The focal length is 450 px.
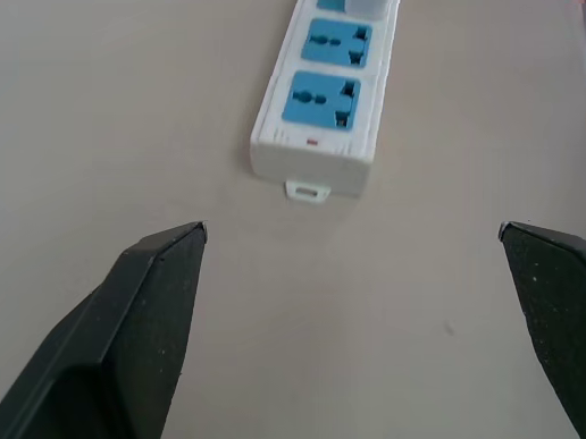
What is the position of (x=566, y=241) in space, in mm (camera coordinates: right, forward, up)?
(49, 80, -4)

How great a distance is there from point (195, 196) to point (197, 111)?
5.7 centimetres

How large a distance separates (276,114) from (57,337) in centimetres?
16.3

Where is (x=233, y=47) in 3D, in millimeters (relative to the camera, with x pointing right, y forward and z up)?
(-37, 280, 108)

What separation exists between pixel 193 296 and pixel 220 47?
0.223m

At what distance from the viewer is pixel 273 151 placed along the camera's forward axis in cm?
20.9

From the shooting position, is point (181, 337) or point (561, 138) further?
point (561, 138)

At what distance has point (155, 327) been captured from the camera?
0.074m

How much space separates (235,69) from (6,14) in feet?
0.582

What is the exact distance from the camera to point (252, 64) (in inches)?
10.68

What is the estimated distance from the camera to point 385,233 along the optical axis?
21.4 cm

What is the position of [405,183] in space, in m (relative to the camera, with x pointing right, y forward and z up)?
(0.057, 0.227, 0.019)

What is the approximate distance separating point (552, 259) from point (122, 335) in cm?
7.4

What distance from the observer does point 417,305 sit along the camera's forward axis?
0.196 m

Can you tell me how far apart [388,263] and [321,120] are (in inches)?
2.87

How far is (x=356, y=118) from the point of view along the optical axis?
208 mm

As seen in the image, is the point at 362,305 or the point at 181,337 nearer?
the point at 181,337

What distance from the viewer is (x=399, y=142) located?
0.786 feet

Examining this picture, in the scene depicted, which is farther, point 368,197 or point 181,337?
point 368,197

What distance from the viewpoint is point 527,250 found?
9.0cm

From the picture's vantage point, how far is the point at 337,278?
20.4 centimetres
